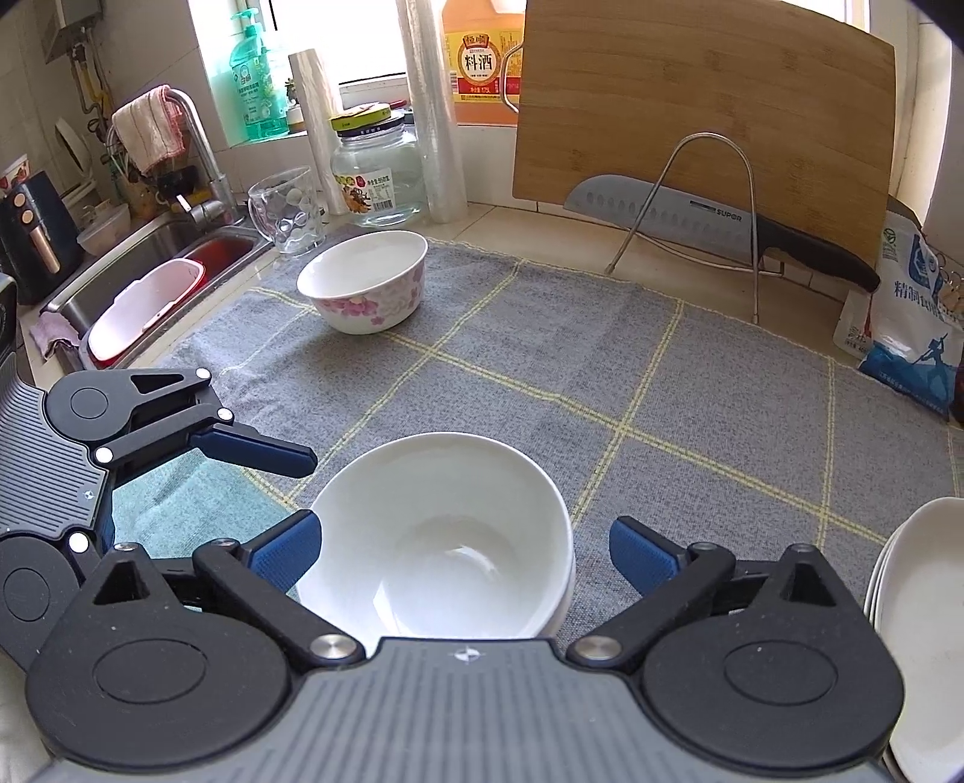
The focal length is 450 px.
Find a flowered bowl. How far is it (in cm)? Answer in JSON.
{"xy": [390, 262], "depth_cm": 38.8}
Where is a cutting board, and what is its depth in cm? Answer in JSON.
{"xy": [620, 80], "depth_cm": 29.9}
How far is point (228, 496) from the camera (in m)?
0.272
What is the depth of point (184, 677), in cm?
4.0
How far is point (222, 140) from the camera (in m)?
0.696
